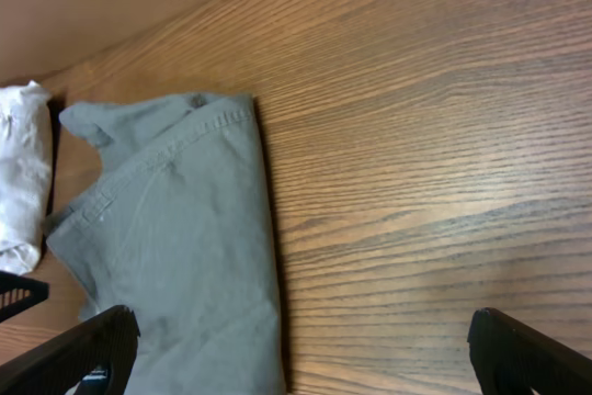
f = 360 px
| left/right shift for the cloth at x=160, y=237 | left by 13.7 centimeters |
| gripper advance needed to reach the cloth at x=160, y=237 | 21.9 centimeters |
